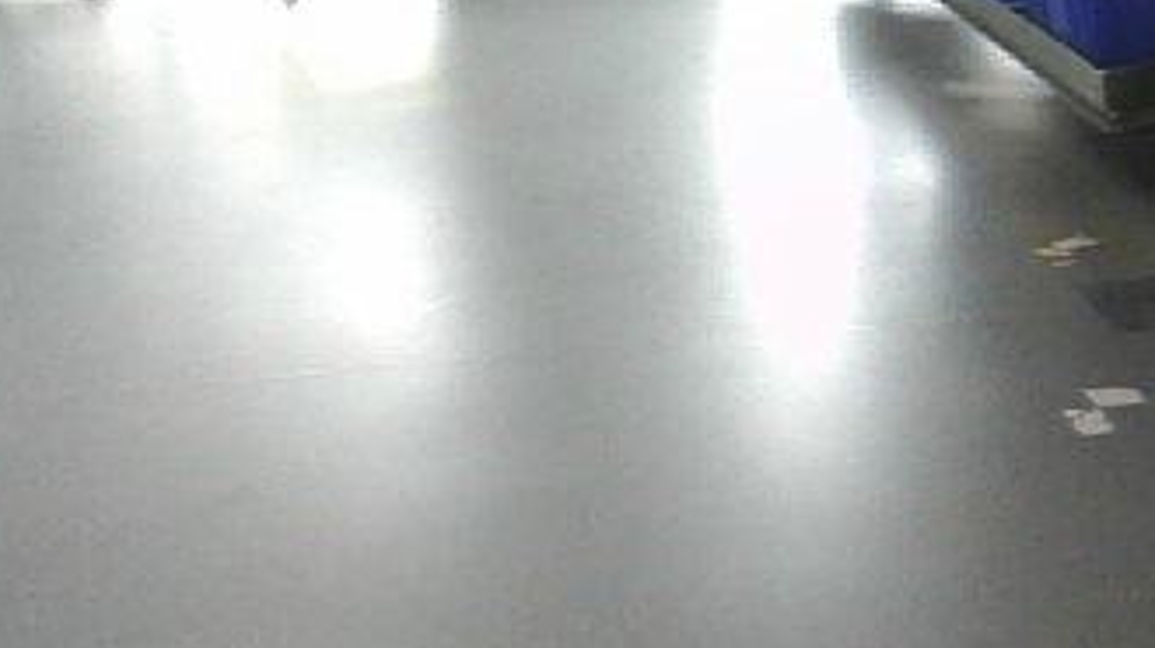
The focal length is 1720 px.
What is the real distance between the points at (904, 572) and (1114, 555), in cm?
22.9
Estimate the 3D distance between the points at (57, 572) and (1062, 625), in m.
1.050
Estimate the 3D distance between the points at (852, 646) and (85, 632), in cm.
77.7
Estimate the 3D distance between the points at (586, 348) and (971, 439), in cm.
57.6
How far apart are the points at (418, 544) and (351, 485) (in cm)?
19.5
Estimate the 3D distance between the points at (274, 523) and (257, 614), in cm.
17.1
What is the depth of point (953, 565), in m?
1.837
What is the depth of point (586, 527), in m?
1.906
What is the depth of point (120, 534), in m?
1.926
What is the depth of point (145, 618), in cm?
175.4
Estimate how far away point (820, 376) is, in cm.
226.3
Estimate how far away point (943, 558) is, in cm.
184.0
